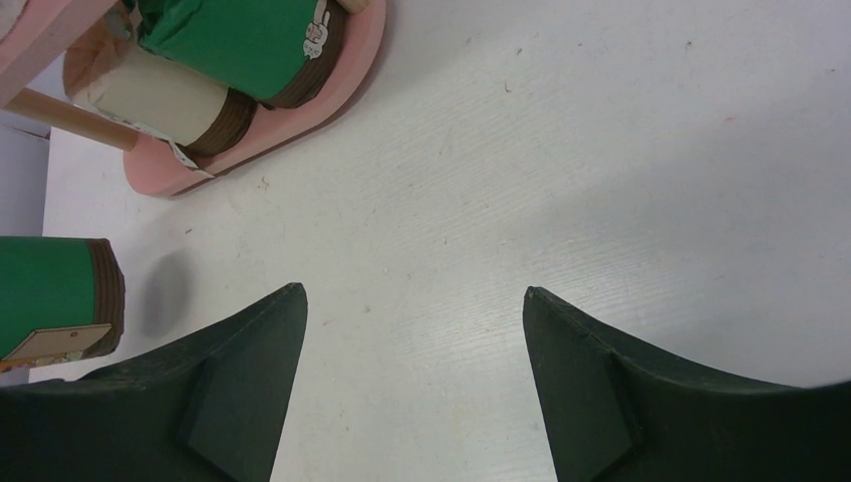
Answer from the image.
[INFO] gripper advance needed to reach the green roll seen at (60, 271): 14 centimetres
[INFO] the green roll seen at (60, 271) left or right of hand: Left
